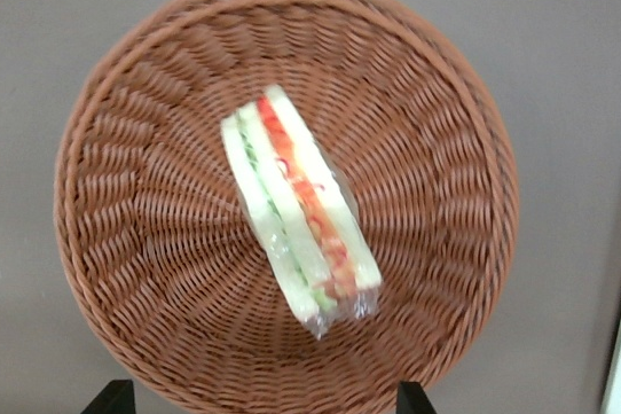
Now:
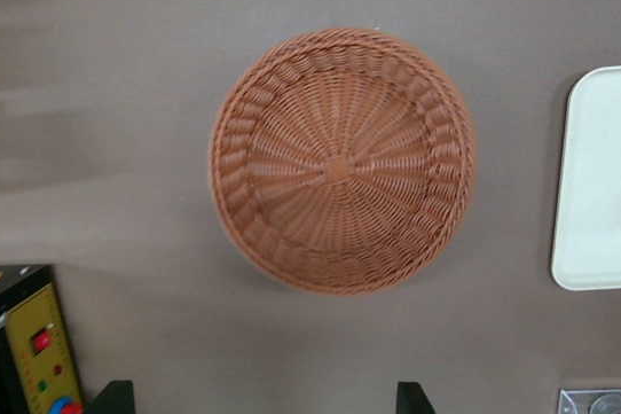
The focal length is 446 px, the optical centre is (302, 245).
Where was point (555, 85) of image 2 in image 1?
out of view
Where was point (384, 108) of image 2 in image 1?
[369, 130]
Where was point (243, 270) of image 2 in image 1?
[121, 363]
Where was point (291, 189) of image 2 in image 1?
[207, 245]
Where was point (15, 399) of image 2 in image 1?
out of view
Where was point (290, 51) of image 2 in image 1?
[214, 4]
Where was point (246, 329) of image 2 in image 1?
out of view
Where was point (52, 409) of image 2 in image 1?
out of view
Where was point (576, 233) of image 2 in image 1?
out of view
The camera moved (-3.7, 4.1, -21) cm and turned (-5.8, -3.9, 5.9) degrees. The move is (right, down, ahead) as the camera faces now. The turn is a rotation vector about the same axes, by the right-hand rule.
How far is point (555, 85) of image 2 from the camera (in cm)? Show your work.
Same point in image 1: out of view, so can't triangulate
Estimated depth ~ 49.7 cm
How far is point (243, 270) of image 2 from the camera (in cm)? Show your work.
Same point in image 1: (121, 363)
Lens distortion: small
With the camera's turn undone = (121, 363) rotated by (5.8, 3.9, -5.9) degrees = (169, 329)
Parallax in x = 169 - 243 = -74 px
Pixels from centre = 169 - 302 = -133 px
Depth = (focal length * move right - pixels from centre * move ahead) / parallax = (446 * (-3.7) - (-133) * (-21)) / (-74) = (-1650.2 - 2793) / (-74) = -4443.2 / (-74) = 60.0 cm
